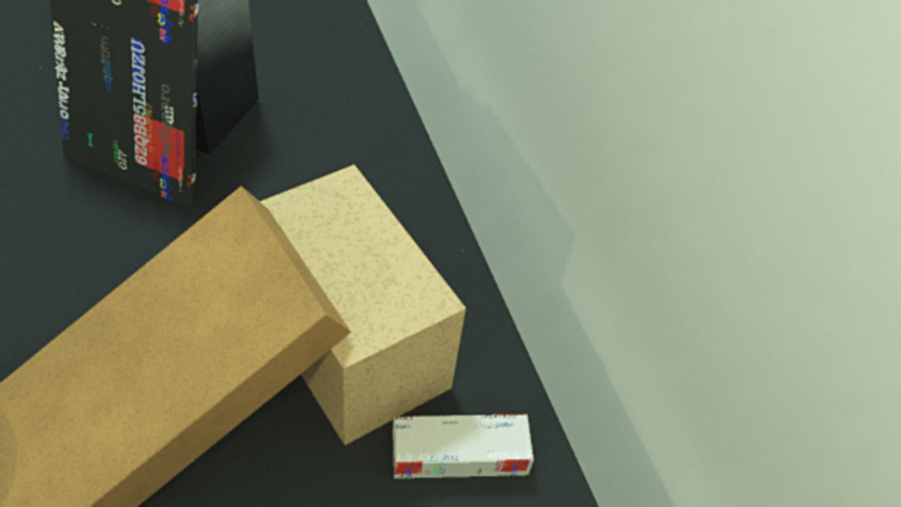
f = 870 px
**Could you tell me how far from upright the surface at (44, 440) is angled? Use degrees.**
62 deg

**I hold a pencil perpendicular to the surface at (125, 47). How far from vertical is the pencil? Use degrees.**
75 deg

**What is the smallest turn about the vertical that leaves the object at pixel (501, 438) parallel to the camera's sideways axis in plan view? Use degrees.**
4 deg

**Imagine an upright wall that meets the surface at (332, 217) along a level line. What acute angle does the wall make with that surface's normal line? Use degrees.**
0 deg

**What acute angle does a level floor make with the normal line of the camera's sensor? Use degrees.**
51 deg

